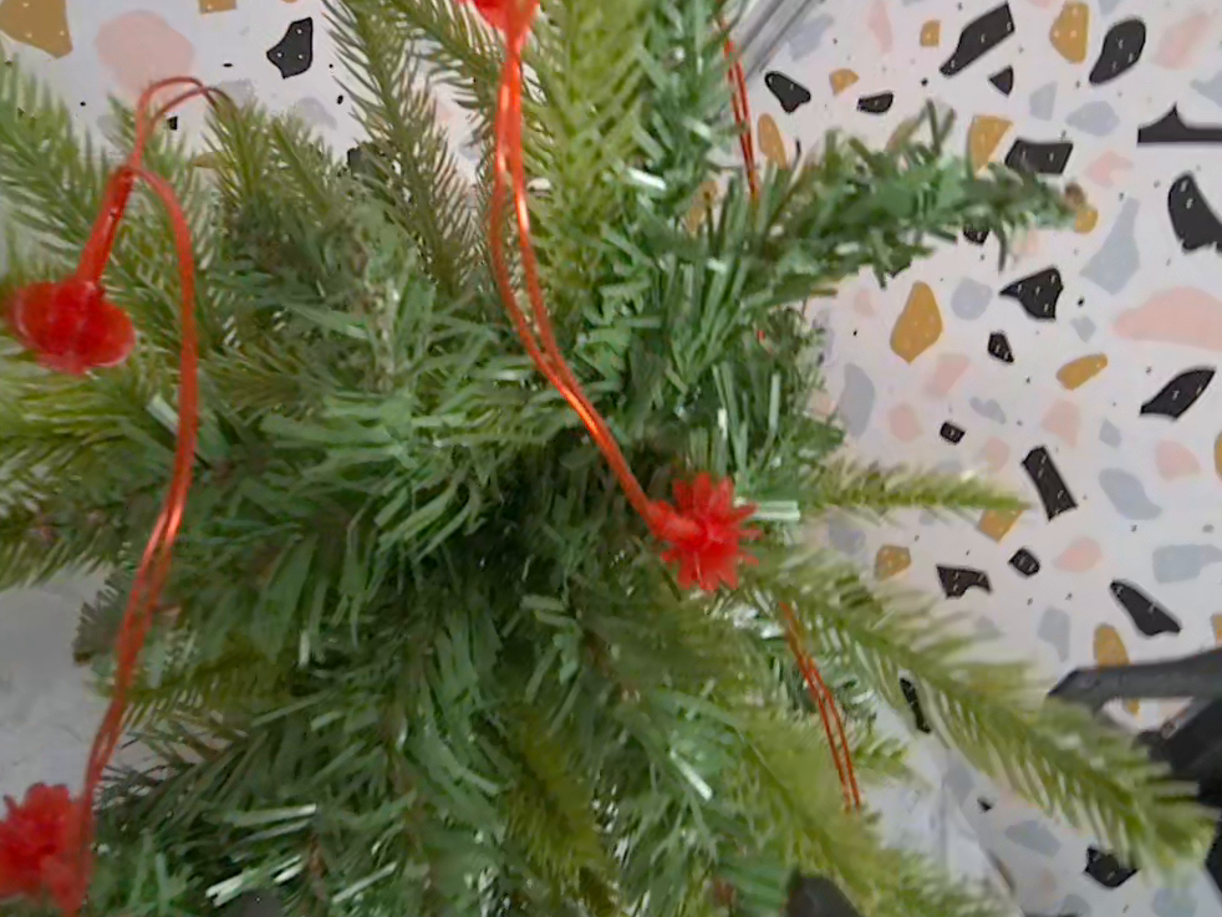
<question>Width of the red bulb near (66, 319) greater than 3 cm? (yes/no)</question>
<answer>no</answer>
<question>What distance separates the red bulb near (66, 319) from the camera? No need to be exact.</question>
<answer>The depth is 14 cm.</answer>
